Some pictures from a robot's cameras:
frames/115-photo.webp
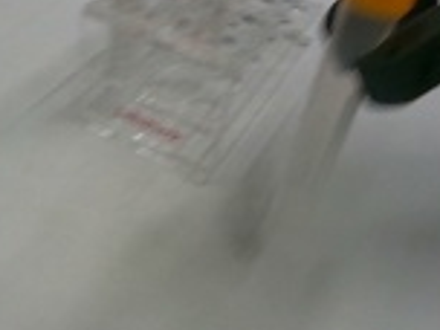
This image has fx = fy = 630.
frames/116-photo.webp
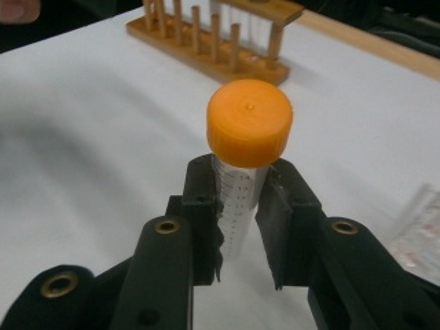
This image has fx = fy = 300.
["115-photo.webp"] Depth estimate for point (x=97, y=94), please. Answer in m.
Depth: 0.349 m.
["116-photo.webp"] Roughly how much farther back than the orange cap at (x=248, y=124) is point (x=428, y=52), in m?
1.531 m behind.
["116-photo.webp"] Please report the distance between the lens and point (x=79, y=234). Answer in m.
I'd say 0.229 m.
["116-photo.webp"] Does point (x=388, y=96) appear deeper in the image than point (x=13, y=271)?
Yes.
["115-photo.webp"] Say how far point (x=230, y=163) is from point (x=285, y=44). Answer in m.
Around 0.125 m.
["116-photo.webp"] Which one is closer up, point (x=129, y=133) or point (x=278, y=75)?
The closer one is point (x=129, y=133).
